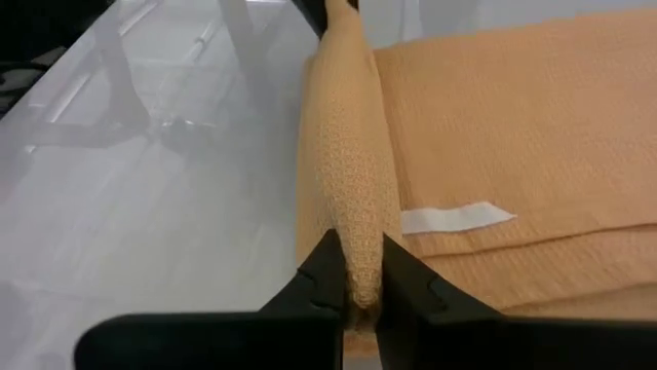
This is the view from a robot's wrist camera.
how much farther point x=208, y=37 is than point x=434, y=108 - 3 in.
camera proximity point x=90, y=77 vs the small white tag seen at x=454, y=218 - The small white tag seen at x=454, y=218.
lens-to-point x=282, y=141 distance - 8 in.
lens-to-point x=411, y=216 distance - 6 in.
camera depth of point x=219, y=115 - 9 in.
